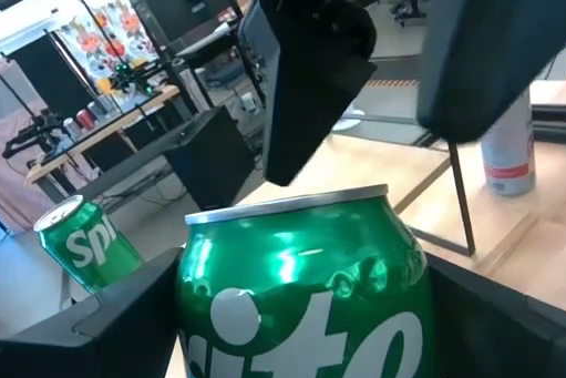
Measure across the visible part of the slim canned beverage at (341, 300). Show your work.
Real size: about 5.8 cm
Edges: (180, 324), (430, 288)
Apparent size = sqrt((430 - 180)^2 + (324 - 288)^2) = 253 px
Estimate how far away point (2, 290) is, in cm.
324.7
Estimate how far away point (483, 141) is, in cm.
45.3
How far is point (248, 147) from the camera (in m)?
2.958
